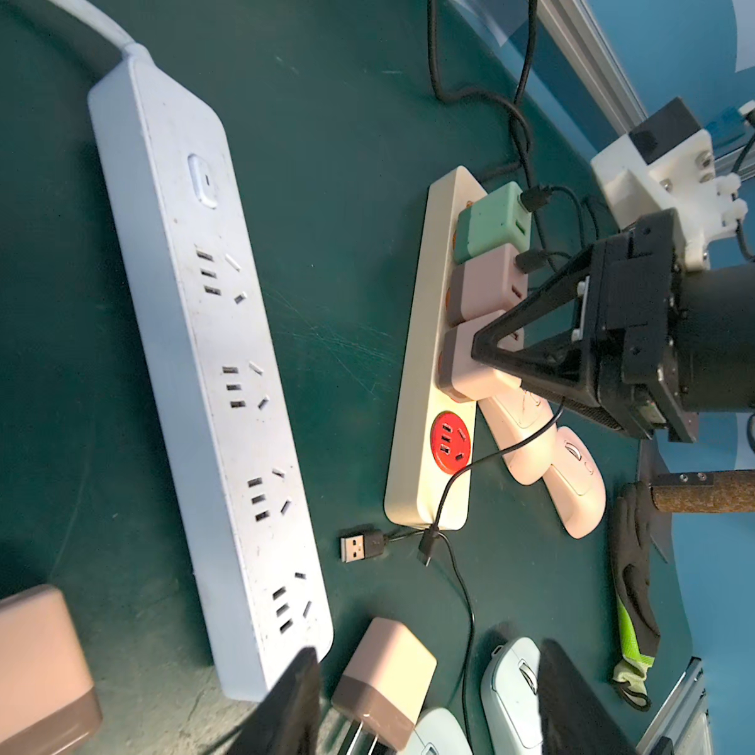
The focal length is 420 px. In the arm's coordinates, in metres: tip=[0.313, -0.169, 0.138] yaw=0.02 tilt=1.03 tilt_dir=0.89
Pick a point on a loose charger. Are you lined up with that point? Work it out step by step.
Loose charger: pixel (387, 673)
Spot straight below the gripper: (253, 601)
Gap right in the image ≈ 0.076 m
Gap up in the image ≈ -0.041 m
Image right, in the arm's axes = (cos(yaw), sin(yaw)) = (cos(0.02), sin(0.02)) = (1.000, 0.020)
Image up, in the arm's axes = (-sin(yaw), cos(yaw)) = (-0.020, 1.000)
Move = gap right * image right + gap up * image up = 0.076 * (1.000, 0.020) + (-0.041) * (-0.020, 1.000) = (0.077, -0.039) m
New position = tip + move = (0.313, -0.169) + (0.077, -0.039) = (0.390, -0.208) m
Length of the move = sqrt(0.077^2 + (-0.039)^2) = 0.086 m
Lined up (within 0.02 m)? 0.086 >= 0.02, so no
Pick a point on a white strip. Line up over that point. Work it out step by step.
White strip: pixel (201, 367)
Spot straight below the gripper: (253, 601)
Gap right in the image ≈ -0.027 m
Gap up in the image ≈ 0.077 m
Image right, in the arm's axes = (cos(yaw), sin(yaw)) = (cos(0.02), sin(0.02)) = (1.000, 0.020)
Image up, in the arm's axes = (-sin(yaw), cos(yaw)) = (-0.020, 1.000)
Move = gap right * image right + gap up * image up = -0.027 * (1.000, 0.020) + 0.077 * (-0.020, 1.000) = (-0.029, 0.076) m
New position = tip + move = (0.313, -0.169) + (-0.029, 0.076) = (0.284, -0.093) m
Length of the move = sqrt((-0.029)^2 + 0.076^2) = 0.081 m
Lined up before the move (within 0.02 m)? 0.081 >= 0.02, so no
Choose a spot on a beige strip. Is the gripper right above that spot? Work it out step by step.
Beige strip: pixel (406, 482)
Spot straight below the gripper: (253, 601)
Gap right in the image ≈ 0.094 m
Gap up in the image ≈ 0.046 m
Image right, in the arm's axes = (cos(yaw), sin(yaw)) = (cos(0.02), sin(0.02)) = (1.000, 0.020)
Image up, in the arm's axes = (-sin(yaw), cos(yaw)) = (-0.020, 1.000)
Move = gap right * image right + gap up * image up = 0.094 * (1.000, 0.020) + 0.046 * (-0.020, 1.000) = (0.093, 0.048) m
New position = tip + move = (0.313, -0.169) + (0.093, 0.048) = (0.406, -0.121) m
Length of the move = sqrt(0.093^2 + 0.048^2) = 0.105 m
Lined up (within 0.02 m)? 0.105 >= 0.02, so no
